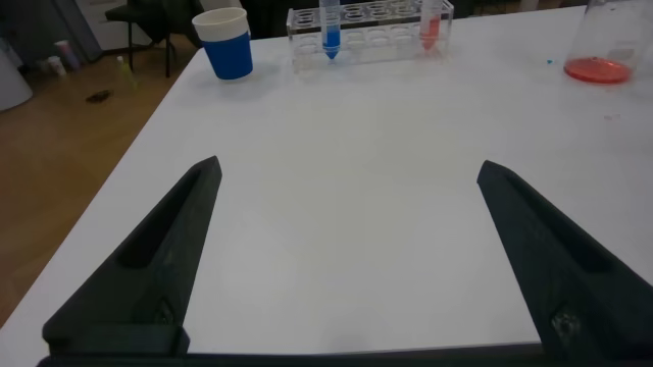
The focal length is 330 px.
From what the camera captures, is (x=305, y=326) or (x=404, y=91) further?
(x=404, y=91)

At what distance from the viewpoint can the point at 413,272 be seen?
0.246m

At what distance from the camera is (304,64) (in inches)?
20.49

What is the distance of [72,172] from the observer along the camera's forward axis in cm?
159.1

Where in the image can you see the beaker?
[602, 41]

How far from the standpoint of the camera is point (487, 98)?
16.08 inches

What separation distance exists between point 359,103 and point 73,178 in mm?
1669

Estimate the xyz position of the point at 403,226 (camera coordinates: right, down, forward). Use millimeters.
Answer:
(70, 38, 277)

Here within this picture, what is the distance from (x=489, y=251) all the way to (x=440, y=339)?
0.273 feet

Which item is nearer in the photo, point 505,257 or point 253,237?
point 505,257

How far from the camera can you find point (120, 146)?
172.9 cm

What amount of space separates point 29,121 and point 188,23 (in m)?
1.170

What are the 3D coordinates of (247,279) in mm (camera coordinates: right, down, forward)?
(-57, 76, 255)

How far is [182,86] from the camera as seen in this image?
0.512 meters

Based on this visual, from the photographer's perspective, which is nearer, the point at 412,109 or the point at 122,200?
the point at 122,200

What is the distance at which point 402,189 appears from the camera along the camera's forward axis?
1.016 feet

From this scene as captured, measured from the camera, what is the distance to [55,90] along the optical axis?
2339mm

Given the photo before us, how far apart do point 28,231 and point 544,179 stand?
1737mm
